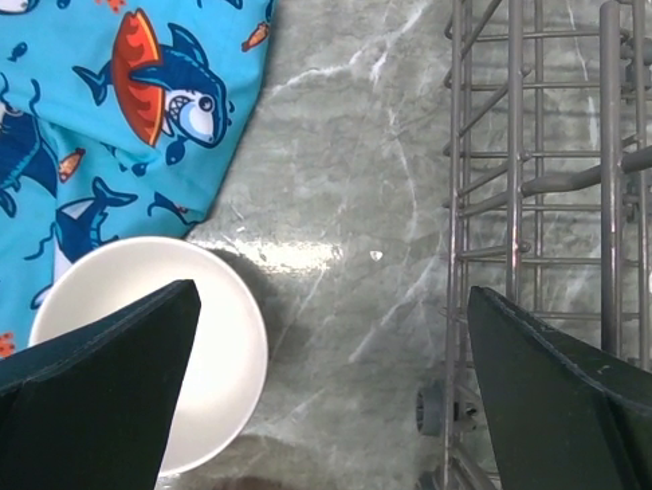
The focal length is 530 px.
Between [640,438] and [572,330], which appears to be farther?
[572,330]

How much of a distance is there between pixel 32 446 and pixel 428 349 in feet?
0.884

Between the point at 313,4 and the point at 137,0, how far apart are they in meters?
0.107

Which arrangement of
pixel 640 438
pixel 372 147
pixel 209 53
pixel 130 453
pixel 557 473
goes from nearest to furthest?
pixel 640 438
pixel 557 473
pixel 130 453
pixel 209 53
pixel 372 147

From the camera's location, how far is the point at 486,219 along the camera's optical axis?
0.326 m

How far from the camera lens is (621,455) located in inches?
2.61

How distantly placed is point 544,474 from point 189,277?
23.8cm

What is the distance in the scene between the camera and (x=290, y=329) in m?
0.324

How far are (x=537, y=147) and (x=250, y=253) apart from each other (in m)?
0.194

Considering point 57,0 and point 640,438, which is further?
point 57,0

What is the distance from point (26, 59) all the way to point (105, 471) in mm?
261

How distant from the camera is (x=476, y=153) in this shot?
0.325 m

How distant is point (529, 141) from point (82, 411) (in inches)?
12.12

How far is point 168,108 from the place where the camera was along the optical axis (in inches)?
11.76

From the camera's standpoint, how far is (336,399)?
12.66 inches

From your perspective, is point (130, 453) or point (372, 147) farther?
point (372, 147)

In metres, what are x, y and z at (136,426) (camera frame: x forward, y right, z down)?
(0.112, -0.040, 0.038)

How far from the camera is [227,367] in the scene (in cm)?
30.8

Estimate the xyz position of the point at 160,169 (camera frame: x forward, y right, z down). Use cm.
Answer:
(29.2, -9.1, -4.1)

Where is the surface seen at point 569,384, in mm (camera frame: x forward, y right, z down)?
(82, 39, 22)

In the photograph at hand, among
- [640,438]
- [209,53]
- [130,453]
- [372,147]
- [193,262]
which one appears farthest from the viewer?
[372,147]

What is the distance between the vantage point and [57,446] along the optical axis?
3.26 inches

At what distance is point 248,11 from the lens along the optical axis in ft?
0.983
